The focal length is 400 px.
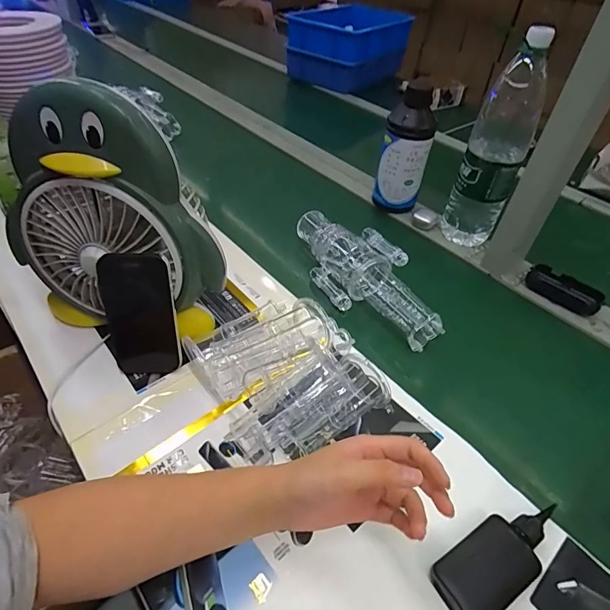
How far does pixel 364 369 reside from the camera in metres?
0.45

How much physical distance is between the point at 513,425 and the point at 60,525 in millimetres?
672

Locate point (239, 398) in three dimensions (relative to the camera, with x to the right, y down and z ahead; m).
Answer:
(-0.077, 0.109, 0.464)

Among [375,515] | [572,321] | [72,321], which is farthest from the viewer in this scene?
[572,321]

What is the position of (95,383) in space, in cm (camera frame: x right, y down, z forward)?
(-25.4, 9.5, 48.3)

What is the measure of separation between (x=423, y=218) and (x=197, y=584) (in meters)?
0.65

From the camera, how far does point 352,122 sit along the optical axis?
1328 millimetres

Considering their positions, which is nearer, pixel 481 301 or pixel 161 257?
pixel 161 257

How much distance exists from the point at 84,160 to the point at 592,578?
62.1cm

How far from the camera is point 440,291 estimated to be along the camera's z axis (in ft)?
2.44

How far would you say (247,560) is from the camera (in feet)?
1.19

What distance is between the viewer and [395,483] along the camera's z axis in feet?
0.96

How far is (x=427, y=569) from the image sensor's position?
0.36 metres

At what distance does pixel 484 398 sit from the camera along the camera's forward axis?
0.74 metres

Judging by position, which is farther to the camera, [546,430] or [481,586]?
[546,430]

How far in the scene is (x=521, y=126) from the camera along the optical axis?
599mm

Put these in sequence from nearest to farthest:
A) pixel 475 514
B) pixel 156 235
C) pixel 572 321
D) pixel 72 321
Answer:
pixel 475 514 < pixel 156 235 < pixel 72 321 < pixel 572 321

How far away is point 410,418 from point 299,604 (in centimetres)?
22.1

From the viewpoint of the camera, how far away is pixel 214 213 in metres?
1.29

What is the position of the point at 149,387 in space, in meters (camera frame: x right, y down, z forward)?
(-0.188, 0.099, 0.481)

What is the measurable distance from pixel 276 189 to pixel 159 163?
2.472 feet

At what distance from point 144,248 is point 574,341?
657 mm

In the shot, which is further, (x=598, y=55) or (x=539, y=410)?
(x=539, y=410)
